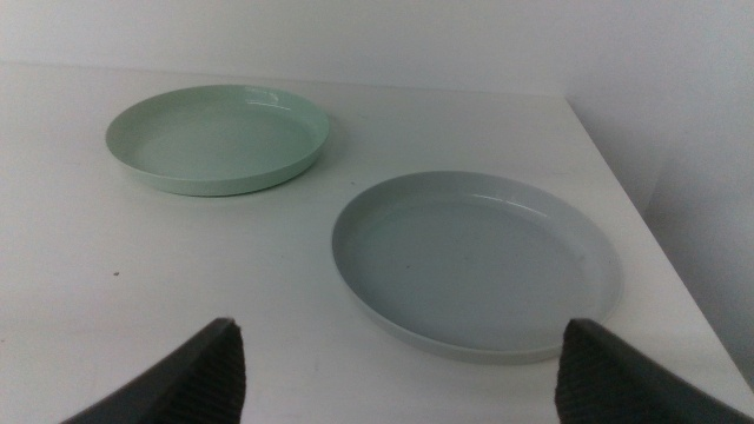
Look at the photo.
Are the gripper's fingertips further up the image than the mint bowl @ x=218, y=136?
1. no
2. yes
1.
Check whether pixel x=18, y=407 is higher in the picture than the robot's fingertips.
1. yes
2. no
2.
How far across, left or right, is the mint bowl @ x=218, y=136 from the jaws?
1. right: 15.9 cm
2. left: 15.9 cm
2.
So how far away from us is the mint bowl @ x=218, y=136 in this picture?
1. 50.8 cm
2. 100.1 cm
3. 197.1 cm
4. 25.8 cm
1.
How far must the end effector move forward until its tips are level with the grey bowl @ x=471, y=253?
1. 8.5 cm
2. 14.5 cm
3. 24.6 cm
3.
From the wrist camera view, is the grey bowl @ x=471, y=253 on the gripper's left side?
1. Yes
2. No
2.
